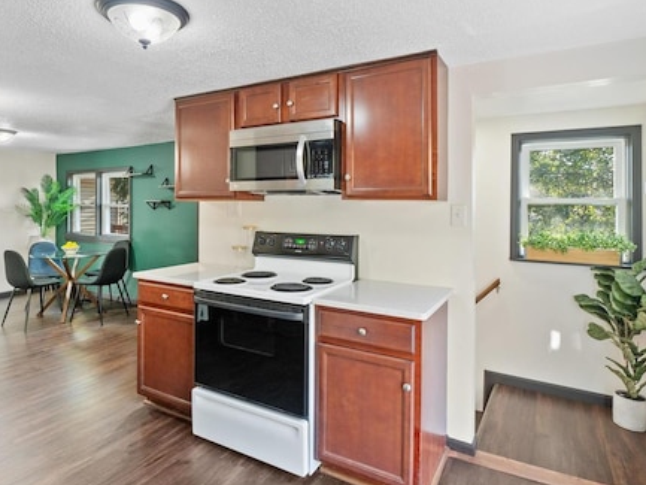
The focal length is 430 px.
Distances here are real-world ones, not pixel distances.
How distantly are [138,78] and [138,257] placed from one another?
3.41 meters

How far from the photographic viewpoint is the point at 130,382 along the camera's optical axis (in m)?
3.24

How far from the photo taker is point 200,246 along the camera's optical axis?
3.37 metres

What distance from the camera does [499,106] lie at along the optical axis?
2990 millimetres

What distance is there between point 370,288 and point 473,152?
937 millimetres

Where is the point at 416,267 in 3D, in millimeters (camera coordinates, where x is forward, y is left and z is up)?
(2530, -541, -142)

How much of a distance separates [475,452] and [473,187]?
1468 mm

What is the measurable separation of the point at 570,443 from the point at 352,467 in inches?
55.7

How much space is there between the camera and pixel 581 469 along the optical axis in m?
2.38

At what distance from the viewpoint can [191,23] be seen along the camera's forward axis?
1.78 meters

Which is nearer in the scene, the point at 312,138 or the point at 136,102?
the point at 312,138

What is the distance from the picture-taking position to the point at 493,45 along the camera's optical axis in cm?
207

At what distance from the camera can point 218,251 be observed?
330 centimetres

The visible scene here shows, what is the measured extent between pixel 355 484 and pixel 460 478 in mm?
543

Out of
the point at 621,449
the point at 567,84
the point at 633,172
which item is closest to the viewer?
the point at 567,84

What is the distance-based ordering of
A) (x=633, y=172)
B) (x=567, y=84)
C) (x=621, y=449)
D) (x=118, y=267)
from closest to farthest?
(x=567, y=84) < (x=621, y=449) < (x=633, y=172) < (x=118, y=267)

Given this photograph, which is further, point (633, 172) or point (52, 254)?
point (52, 254)

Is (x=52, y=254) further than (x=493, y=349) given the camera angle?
Yes

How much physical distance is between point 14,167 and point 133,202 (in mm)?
2026

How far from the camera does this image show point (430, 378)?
6.94 ft

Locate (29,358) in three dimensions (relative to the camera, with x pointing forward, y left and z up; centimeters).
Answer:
(364, 256, -101)

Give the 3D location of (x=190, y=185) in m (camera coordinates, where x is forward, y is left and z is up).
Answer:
(2.99, 0.95, 0.41)

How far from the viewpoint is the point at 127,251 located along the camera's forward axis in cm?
531
